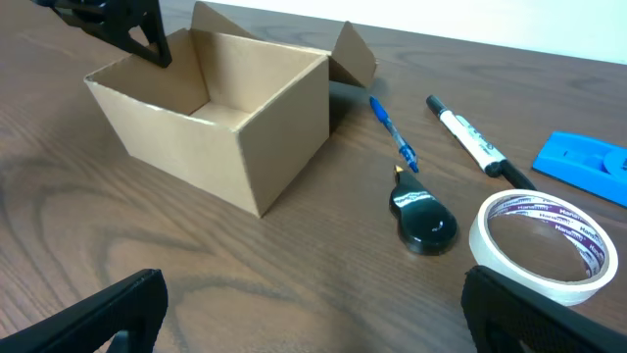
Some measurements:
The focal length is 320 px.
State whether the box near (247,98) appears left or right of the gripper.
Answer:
left
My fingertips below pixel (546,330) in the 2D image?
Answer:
no
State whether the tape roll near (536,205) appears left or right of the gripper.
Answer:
right
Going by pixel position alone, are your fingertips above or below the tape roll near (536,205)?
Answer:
below
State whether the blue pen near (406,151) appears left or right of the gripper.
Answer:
right
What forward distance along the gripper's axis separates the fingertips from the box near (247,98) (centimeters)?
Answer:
33.3 cm
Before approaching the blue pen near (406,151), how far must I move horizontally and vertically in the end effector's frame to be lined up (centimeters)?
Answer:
right by 9.8 cm and down by 4.4 cm
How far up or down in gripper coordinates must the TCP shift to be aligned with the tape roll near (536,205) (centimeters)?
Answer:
down by 6.2 cm
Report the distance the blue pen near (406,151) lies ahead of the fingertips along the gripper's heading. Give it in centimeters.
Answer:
24.1 cm
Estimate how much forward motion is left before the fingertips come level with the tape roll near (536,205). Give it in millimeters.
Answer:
160 mm
